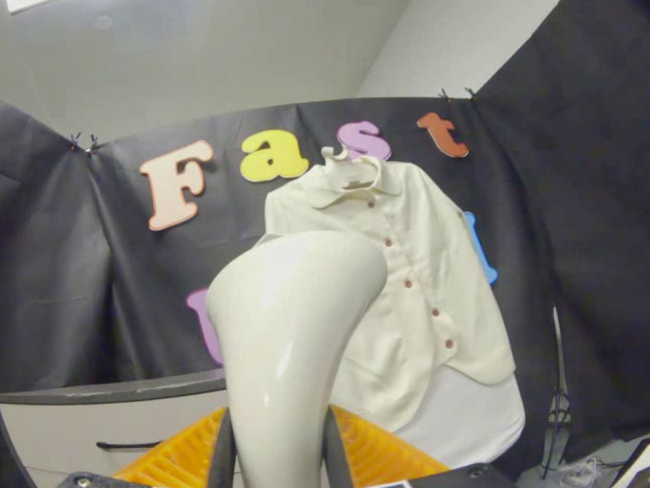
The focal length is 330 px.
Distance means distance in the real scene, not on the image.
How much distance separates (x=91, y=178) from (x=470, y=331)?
120.9 cm

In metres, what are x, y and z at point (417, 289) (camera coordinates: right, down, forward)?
(0.159, 0.086, 0.544)

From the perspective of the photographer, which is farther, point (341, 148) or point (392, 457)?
point (341, 148)

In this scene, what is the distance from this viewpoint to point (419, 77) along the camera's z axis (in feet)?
6.332

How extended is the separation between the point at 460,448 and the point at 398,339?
9.04 inches

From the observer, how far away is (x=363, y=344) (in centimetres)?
48.0

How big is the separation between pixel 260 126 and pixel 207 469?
1194mm

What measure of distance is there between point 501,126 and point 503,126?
1.2 centimetres

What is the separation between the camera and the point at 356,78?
2.454m

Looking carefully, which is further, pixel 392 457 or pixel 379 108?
pixel 379 108

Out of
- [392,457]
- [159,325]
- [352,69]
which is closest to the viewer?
[392,457]

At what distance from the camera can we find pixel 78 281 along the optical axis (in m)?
0.681

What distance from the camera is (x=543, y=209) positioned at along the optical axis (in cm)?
116.0

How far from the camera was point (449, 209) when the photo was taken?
0.646 m

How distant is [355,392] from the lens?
1.392ft

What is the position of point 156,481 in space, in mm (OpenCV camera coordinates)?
(-48, 82, 63)

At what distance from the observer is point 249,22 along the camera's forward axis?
1680 mm

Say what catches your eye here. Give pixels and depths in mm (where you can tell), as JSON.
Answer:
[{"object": "hanger", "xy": [350, 166]}, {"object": "cabinet", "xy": [104, 420]}, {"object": "steamer", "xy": [284, 365], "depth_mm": 117}, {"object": "shirt", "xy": [405, 285], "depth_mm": 549}]
